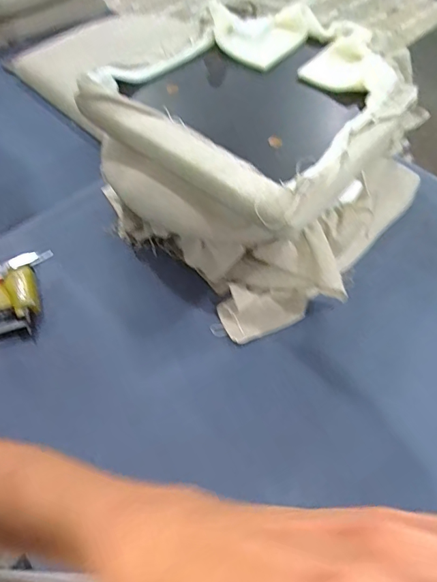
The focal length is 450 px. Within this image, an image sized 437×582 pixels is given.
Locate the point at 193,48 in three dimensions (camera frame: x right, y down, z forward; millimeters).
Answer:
(-45, -426, 797)

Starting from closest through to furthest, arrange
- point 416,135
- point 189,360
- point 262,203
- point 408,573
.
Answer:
1. point 408,573
2. point 262,203
3. point 189,360
4. point 416,135

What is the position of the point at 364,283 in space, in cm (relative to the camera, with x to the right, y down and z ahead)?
(26.9, -1.5, 84.7)

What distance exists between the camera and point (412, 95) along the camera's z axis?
0.730m

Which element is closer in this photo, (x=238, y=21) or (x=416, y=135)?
(x=238, y=21)

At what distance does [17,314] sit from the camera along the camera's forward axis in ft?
2.589

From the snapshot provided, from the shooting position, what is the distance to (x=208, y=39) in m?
0.806

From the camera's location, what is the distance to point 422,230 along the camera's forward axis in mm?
950

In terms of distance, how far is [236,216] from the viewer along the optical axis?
690 millimetres

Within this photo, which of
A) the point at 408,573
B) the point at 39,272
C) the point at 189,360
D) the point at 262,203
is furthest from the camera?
the point at 39,272

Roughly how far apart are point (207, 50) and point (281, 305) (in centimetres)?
47.2

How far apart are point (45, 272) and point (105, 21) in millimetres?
832

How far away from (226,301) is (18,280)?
379 mm

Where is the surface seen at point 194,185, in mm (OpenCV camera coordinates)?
(-38, -166, 711)

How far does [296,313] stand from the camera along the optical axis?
2.671ft

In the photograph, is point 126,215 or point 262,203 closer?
point 262,203

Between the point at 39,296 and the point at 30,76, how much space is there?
85.3 cm

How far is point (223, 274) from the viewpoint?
80.2cm

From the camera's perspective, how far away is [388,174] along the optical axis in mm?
881

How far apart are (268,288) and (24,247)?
50.5 centimetres

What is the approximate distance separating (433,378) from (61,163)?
1.024 m

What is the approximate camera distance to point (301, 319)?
2.658ft

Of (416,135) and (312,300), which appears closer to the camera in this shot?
(312,300)
